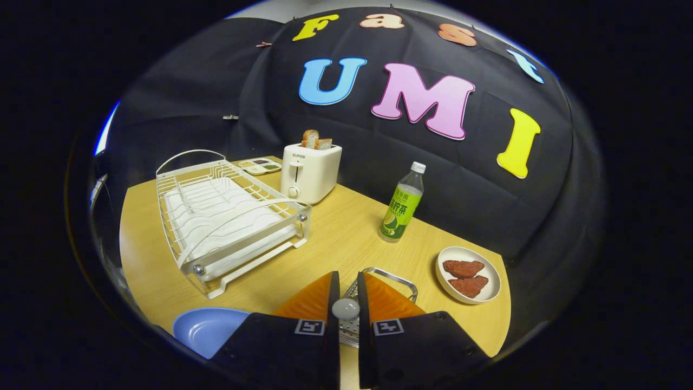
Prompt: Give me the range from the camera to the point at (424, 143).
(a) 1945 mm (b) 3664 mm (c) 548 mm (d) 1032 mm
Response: (c)

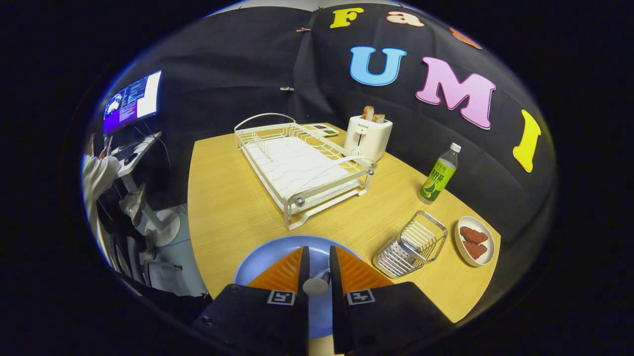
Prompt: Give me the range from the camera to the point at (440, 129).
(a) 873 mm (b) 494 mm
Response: (b)

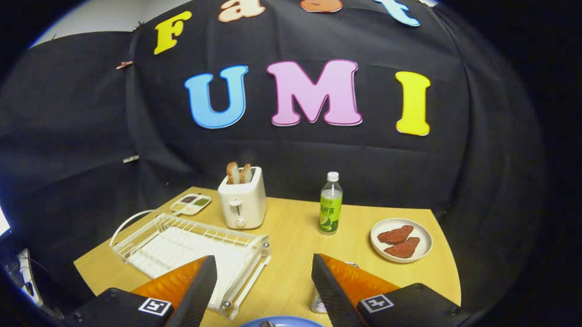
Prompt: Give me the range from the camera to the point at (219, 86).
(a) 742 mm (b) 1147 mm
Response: (a)

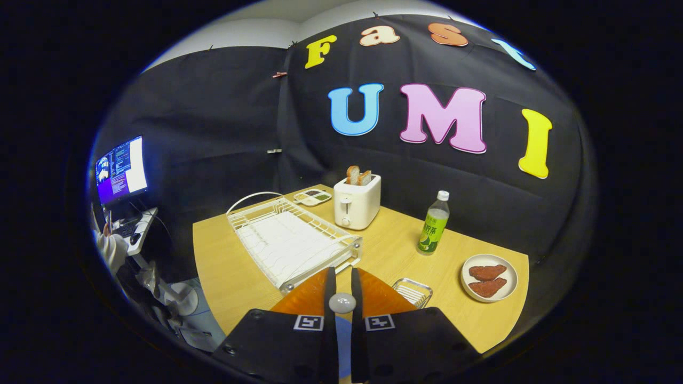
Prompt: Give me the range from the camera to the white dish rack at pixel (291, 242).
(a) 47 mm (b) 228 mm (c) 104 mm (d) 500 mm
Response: (d)

